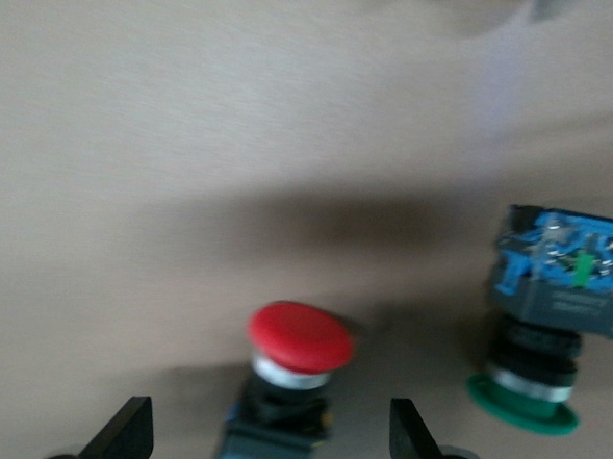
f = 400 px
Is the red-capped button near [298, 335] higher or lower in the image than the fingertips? Higher.
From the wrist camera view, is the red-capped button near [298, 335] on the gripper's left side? No.
